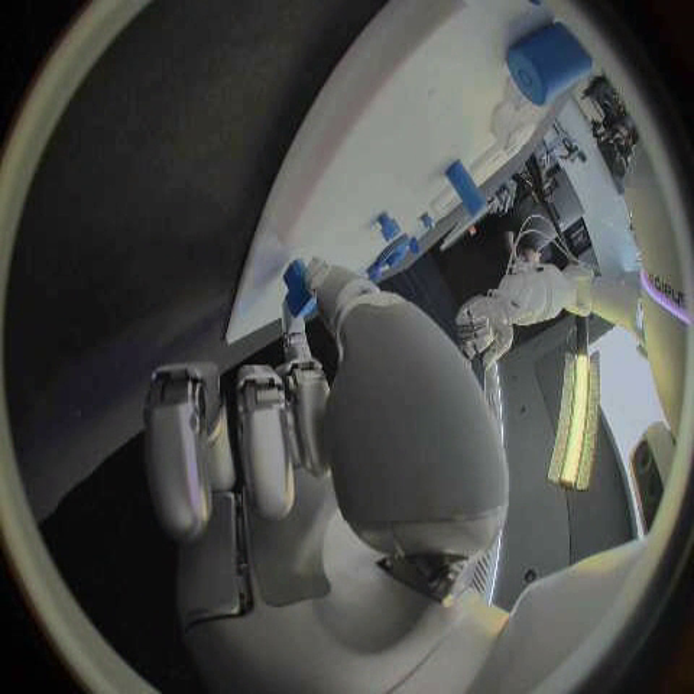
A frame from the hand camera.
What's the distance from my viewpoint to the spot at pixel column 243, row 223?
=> Maybe 8.0 cm.
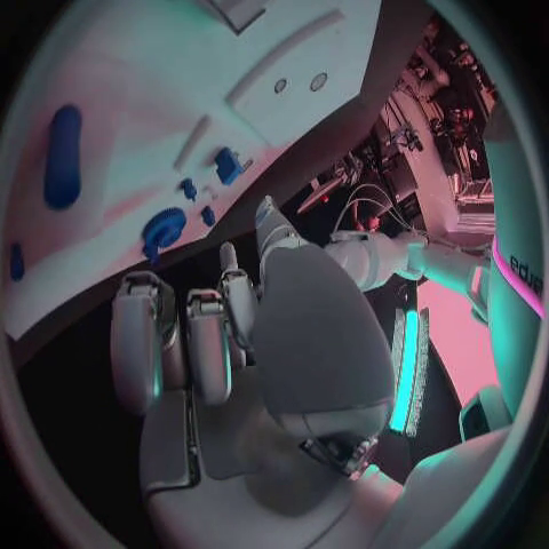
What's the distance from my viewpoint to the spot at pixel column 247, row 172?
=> Maybe 21.2 cm.
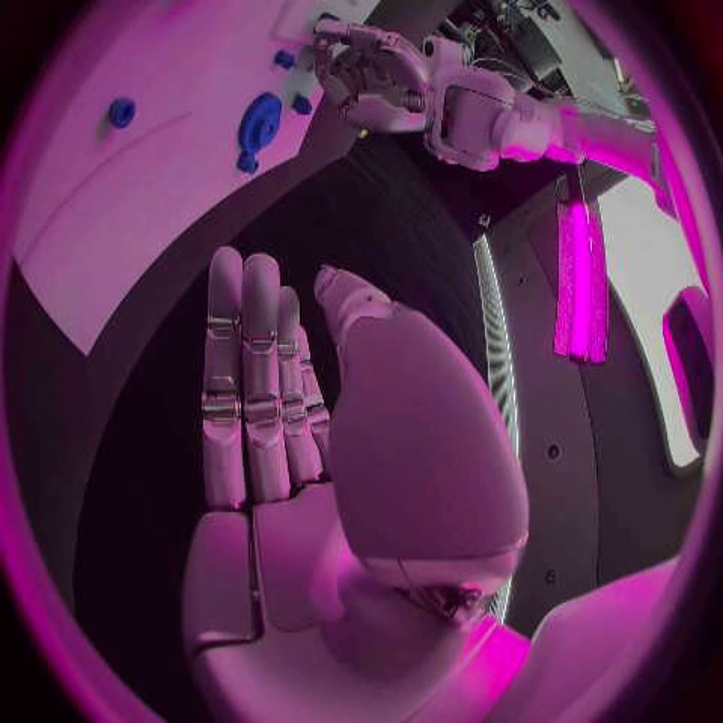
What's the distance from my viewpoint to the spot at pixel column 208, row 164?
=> Maybe 13.4 cm.
